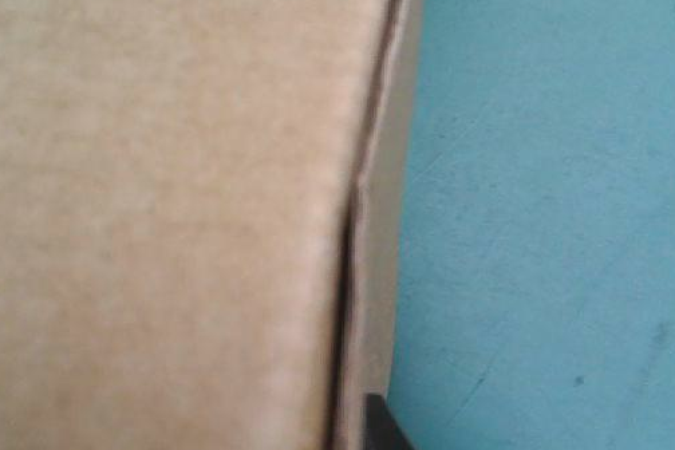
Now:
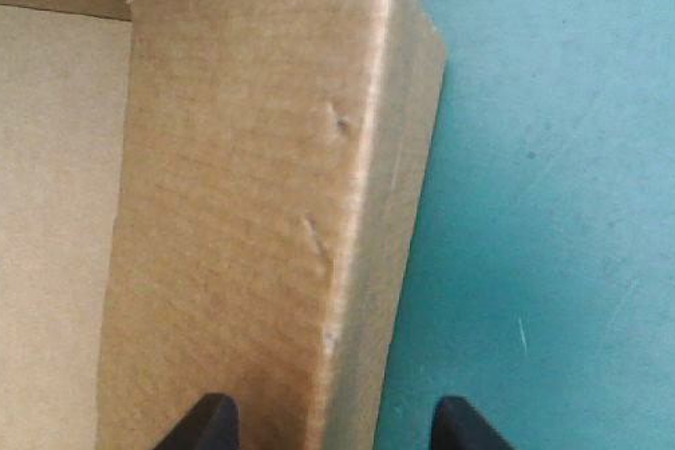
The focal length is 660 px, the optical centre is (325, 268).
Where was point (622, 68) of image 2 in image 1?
[506, 95]
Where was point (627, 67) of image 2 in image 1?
[509, 94]
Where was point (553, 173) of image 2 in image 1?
[459, 152]
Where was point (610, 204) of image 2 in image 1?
[494, 175]
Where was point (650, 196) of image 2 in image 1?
[520, 172]
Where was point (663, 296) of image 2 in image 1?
[526, 238]
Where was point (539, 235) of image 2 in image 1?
[446, 191]
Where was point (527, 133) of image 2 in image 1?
[443, 126]
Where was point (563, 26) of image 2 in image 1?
[471, 66]
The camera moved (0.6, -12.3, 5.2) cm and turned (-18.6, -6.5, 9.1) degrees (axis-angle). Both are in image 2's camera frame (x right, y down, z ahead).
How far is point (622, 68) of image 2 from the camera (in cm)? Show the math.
Same point in image 1: (506, 95)
Lens distortion: small
Corrected for the turn = (506, 95) rotated by (18.6, 6.5, -9.1) degrees = (573, -220)
Shift in y = -220 - 68 = -288 px
Pixels from centre = -220 - 268 = -488 px
Depth = (focal length * move down - pixels from centre * move ahead) / shift = (660 * (-12.3) - (-488) * 5.2) / (-288) = (-8118 - (-2537.6)) / (-288) = -5580.4 / (-288) = 19.4 cm
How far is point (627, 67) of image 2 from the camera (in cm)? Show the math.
Same point in image 1: (509, 94)
Lens distortion: small
Corrected for the turn = (509, 94) rotated by (18.6, 6.5, -9.1) degrees = (576, -222)
Shift in y = -222 - 67 = -289 px
Pixels from centre = -222 - 268 = -490 px
Depth = (focal length * move down - pixels from centre * move ahead) / shift = (660 * (-12.3) - (-490) * 5.2) / (-289) = (-8118 - (-2548)) / (-289) = -5570 / (-289) = 19.3 cm
